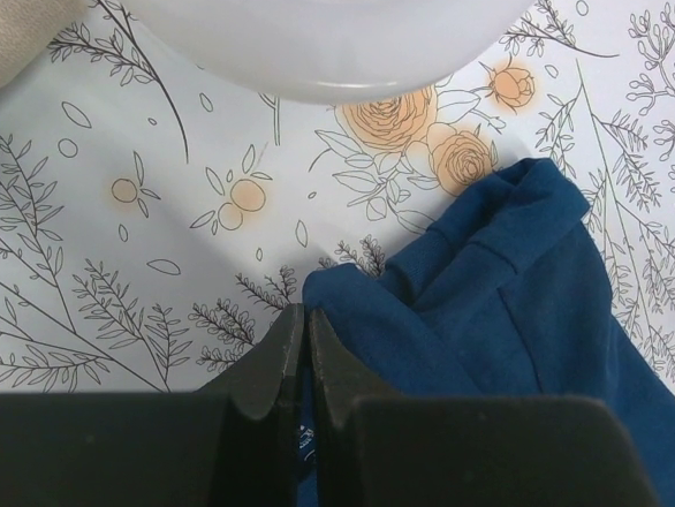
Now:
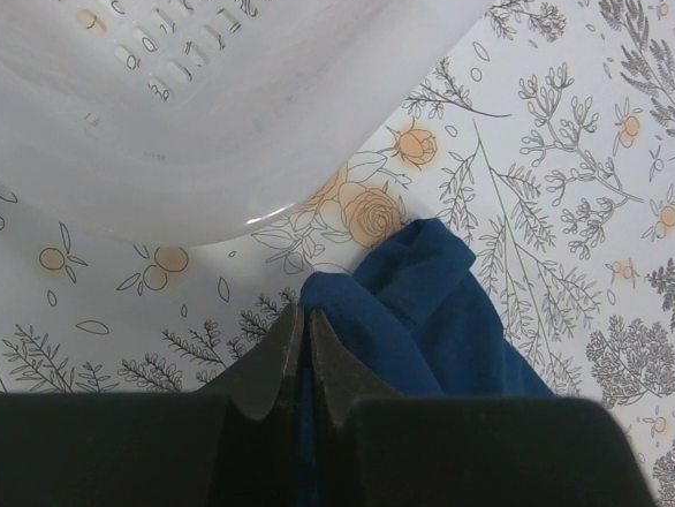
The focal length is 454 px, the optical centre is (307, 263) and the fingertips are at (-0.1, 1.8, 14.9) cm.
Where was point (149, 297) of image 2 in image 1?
[223, 238]
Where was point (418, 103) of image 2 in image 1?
[517, 38]
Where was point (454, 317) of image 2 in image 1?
[556, 273]
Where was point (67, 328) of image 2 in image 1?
[138, 266]
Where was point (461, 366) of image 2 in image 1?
[559, 329]
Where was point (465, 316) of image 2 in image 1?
[570, 272]
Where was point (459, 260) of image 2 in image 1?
[570, 206]
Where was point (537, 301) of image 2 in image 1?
[637, 266]
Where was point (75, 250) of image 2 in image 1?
[148, 182]
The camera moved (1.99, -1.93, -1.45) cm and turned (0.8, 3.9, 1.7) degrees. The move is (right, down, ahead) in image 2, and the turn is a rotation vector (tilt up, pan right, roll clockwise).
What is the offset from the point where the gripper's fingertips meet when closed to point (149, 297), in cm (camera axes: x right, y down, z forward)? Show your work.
In image 1: (223, 238)
Lens distortion: small
With the camera's turn undone = (223, 238) rotated by (-0.8, -3.9, -1.7) degrees = (190, 247)
Shift in y = 247 - 297 = -50 px
Pixels from centre = 247 - 263 = -16 px
Depth = (focal length * move down - pixels from centre * move ahead) / shift = (454 * (-1.93) - (-16) * (-1.45)) / (-50) = (-876.22 - 23.2) / (-50) = -899.42 / (-50) = 18.0 cm
Right of the camera = (x - centre x) * depth / focal length = (149 - 307) * 18.0 / 454 = -6.3 cm
Down from the camera = (y - centre y) * depth / focal length = (297 - 263) * 18.0 / 454 = 1.3 cm
From the fingertips = (right, down, depth) - fingertips = (-6.3, 1.3, 18.0) - (-0.1, 1.8, 14.9) = (-6.2, -0.5, 3.1) cm
If I closed now, would that point be between the fingertips? no
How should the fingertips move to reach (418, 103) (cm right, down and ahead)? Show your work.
In image 1: (517, 38)
Lens distortion: small
With the camera's turn undone = (517, 38) rotated by (-0.8, -3.9, -1.7) degrees = (473, 46)
Shift in y = 46 - 103 = -57 px
Pixels from centre = 46 - 263 = -217 px
Depth = (focal length * move down - pixels from centre * move ahead) / shift = (454 * (-1.93) - (-217) * (-1.45)) / (-57) = (-876.22 - 314.65) / (-57) = -1190.87 / (-57) = 20.9 cm
Right of the camera = (x - centre x) * depth / focal length = (418 - 307) * 20.9 / 454 = 5.1 cm
Down from the camera = (y - centre y) * depth / focal length = (103 - 263) * 20.9 / 454 = -7.4 cm
From the fingertips = (right, down, depth) - fingertips = (5.1, -7.4, 20.9) - (-0.1, 1.8, 14.9) = (5.2, -9.2, 6.0) cm
If I closed now, would that point be between the fingertips? no
